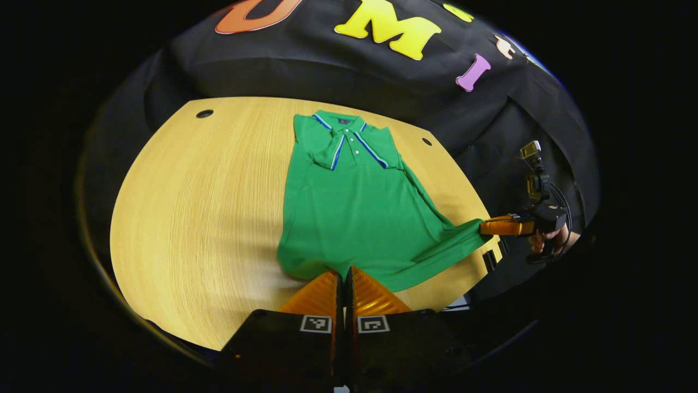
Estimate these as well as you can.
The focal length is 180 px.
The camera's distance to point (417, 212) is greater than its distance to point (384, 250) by 7.7 cm.
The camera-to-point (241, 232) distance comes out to 20.5 cm.
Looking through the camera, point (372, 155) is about 40.5 cm away.
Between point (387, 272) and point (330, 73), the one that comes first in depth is point (387, 272).
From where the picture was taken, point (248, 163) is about 27.5 cm away.
